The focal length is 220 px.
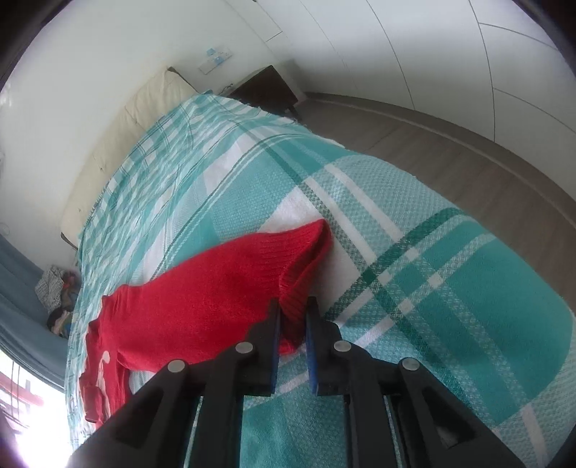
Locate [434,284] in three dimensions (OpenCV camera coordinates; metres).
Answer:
(0.058, 0.015, 0.075)

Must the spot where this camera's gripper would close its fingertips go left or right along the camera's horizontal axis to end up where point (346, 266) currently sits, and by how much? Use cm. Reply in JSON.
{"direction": "right", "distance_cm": 2.5}

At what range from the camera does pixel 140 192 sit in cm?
81.1

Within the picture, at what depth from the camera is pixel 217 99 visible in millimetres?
853

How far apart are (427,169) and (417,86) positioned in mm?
355

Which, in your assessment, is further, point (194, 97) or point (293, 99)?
point (293, 99)

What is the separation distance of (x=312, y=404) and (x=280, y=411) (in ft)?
0.07

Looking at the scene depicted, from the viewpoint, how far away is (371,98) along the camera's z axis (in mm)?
879

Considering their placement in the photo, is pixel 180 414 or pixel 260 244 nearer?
pixel 180 414

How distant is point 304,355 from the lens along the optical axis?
102 millimetres

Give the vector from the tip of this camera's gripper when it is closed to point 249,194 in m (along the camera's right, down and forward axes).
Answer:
(-0.033, -0.078, 0.036)

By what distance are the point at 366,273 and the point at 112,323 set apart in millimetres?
416

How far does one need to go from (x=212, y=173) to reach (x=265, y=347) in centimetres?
22.8

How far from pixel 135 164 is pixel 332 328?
1412 mm

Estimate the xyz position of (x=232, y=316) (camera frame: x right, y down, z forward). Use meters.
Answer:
(-0.035, 0.041, 0.126)

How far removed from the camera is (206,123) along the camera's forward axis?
65.9cm

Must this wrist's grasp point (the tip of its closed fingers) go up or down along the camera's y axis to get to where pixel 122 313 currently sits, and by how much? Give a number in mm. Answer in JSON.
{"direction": "down", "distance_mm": 67}

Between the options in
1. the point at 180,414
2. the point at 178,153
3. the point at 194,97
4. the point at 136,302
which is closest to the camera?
the point at 180,414

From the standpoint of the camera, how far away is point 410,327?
76mm

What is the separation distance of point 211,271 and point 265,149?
0.11m

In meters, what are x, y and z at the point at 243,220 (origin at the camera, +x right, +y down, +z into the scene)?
(-0.035, -0.020, 0.159)

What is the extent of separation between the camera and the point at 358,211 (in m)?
0.11

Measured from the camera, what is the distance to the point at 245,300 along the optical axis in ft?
0.41

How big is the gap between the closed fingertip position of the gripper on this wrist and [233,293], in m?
0.04

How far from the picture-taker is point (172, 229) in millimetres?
252

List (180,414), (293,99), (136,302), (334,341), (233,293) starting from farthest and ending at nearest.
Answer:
(293,99) → (136,302) → (233,293) → (334,341) → (180,414)
